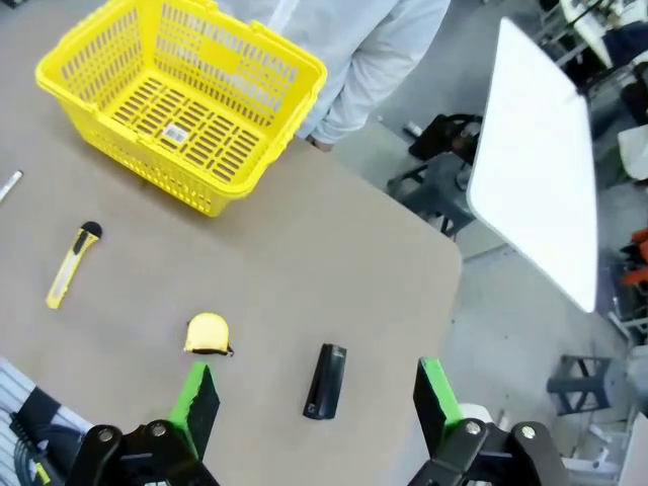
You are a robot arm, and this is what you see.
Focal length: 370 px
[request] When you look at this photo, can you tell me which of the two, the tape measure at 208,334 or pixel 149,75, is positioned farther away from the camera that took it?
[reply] pixel 149,75
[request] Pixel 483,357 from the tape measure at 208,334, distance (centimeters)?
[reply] 177.3
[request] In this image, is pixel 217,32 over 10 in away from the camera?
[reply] Yes.
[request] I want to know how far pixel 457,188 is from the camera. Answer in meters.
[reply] 1.479
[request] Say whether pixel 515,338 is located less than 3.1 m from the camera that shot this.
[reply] Yes.
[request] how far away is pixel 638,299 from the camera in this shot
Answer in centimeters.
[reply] 290.3
